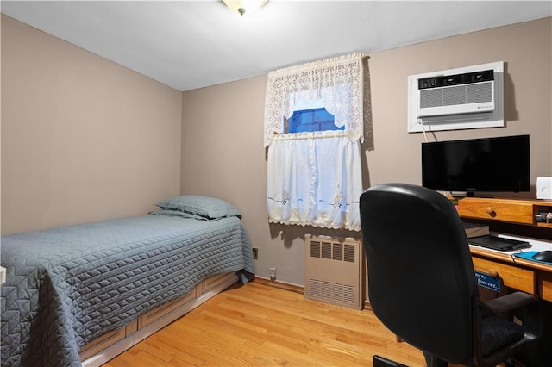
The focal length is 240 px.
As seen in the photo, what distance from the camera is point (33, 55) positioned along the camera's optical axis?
1.93 metres

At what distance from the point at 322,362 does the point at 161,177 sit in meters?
2.61

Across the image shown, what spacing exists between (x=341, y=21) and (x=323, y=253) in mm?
1988

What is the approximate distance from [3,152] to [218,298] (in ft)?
6.83

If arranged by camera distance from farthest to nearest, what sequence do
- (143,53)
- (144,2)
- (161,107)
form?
(161,107), (143,53), (144,2)

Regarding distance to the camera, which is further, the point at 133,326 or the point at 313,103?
the point at 313,103

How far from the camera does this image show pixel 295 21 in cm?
183

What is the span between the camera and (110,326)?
4.76ft

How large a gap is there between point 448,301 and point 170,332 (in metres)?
1.87

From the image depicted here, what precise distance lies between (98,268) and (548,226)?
2586 mm

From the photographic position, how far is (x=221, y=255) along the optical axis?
2.38 meters

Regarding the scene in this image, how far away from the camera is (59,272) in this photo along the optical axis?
124 cm

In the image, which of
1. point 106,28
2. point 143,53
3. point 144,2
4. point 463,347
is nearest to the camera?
point 463,347

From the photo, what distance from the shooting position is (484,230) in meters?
1.63

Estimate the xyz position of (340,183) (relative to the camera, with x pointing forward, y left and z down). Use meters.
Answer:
(2.27, -0.60, 0.00)

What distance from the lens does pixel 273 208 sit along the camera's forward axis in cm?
259

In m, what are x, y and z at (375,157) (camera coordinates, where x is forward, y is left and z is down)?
(2.28, -0.93, -0.25)

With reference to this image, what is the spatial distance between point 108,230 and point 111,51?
168 centimetres

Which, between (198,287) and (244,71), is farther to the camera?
(244,71)

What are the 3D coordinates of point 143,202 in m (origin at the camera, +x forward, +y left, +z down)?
(2.86, 1.55, 0.23)

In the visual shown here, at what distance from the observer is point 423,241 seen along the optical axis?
89 centimetres

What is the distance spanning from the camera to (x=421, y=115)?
203 centimetres
